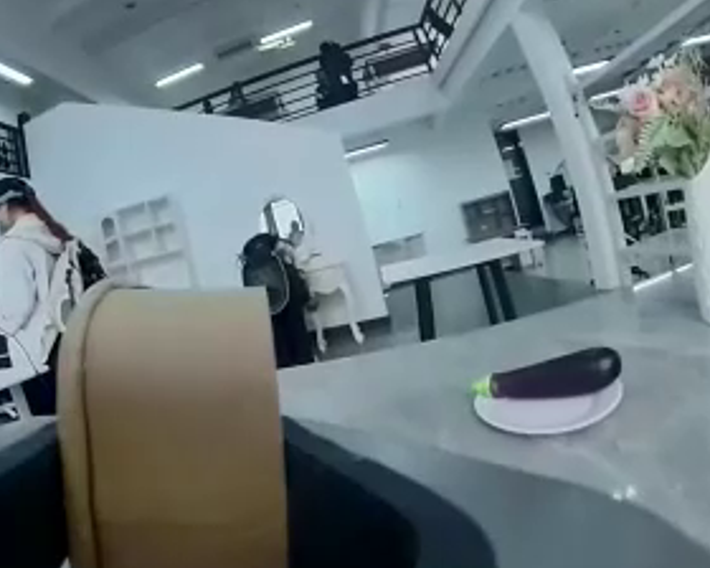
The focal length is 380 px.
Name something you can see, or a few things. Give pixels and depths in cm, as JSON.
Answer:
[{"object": "container", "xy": [176, 472], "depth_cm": 10.3}]

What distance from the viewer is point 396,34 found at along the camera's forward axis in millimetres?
5051

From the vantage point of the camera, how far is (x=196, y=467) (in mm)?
106

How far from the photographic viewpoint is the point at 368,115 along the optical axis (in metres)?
5.114

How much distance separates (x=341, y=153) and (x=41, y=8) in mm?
5441

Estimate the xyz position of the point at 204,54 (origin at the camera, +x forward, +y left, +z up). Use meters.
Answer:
(6.840, 2.828, 4.913)

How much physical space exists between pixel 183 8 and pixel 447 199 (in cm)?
557.7

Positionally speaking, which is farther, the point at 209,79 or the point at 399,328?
the point at 209,79

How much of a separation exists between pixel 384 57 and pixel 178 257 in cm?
414.2

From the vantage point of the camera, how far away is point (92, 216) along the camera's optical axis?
3544mm

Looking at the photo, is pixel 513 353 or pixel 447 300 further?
pixel 447 300

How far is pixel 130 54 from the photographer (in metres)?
5.835

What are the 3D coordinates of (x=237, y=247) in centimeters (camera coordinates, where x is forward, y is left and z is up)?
(374.9, 115.4, 36.3)

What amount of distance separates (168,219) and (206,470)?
4.035 metres

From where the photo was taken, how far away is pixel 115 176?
3.539m

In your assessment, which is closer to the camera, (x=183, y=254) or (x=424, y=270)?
(x=424, y=270)

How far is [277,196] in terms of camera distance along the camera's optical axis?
374.6 centimetres

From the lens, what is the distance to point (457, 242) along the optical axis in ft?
20.330
